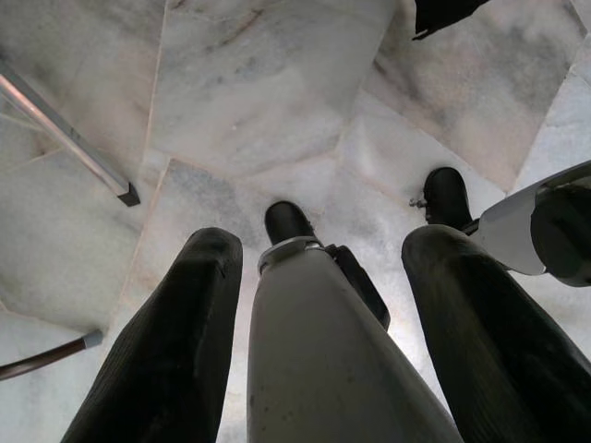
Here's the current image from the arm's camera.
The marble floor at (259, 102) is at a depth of 61.2cm.
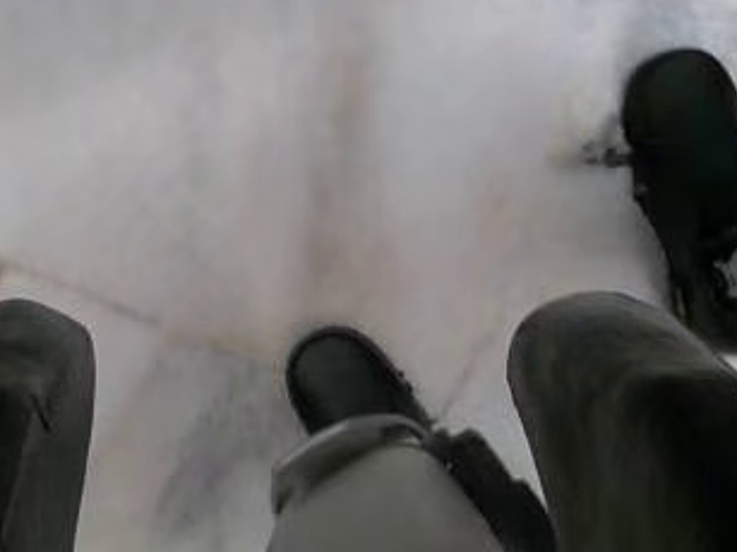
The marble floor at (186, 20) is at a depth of 60.8cm.
